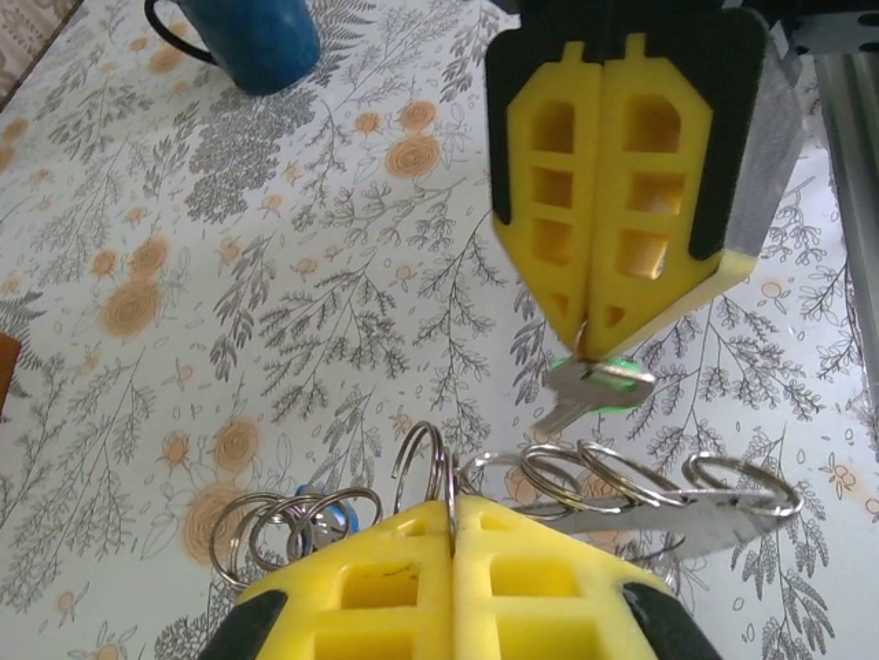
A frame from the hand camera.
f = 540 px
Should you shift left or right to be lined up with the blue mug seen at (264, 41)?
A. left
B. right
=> A. left
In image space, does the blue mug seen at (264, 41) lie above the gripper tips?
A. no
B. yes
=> B. yes
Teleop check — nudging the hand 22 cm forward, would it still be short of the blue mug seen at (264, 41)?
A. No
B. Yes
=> B. Yes
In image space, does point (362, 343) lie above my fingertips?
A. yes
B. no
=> A. yes
